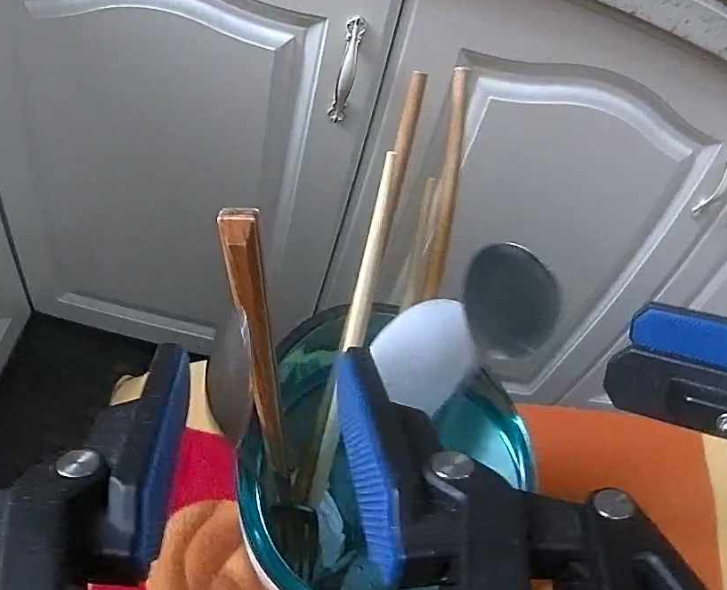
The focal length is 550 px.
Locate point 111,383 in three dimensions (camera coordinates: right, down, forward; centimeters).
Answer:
(-39.0, 14.9, 79.5)

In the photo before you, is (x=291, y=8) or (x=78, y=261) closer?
(x=291, y=8)

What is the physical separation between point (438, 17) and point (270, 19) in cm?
14.7

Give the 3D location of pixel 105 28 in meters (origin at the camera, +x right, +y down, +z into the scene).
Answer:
(-0.237, -0.250, 0.430)

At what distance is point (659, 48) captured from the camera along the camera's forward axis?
428mm

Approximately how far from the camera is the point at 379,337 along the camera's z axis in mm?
197

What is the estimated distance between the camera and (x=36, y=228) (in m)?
0.646

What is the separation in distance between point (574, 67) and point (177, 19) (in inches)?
14.55

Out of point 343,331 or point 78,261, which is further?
point 78,261

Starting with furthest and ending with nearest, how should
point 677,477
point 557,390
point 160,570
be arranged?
point 557,390 > point 677,477 > point 160,570

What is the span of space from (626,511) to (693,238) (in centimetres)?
66.5

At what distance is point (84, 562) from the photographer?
0.065 m

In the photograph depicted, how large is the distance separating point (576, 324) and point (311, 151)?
0.453 metres

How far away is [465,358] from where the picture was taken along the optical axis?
220 millimetres

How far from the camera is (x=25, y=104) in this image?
0.492m

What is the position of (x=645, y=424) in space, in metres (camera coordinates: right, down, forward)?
(0.231, 0.108, 0.395)

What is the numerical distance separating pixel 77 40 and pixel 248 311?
1.462 ft

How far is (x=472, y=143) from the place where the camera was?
52.6 cm

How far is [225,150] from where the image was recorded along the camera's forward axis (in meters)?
0.541

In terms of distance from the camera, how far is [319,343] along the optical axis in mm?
205

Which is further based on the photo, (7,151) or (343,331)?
(7,151)

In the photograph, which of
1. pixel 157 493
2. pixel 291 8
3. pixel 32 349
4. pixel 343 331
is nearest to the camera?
pixel 157 493

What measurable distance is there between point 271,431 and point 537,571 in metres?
0.126
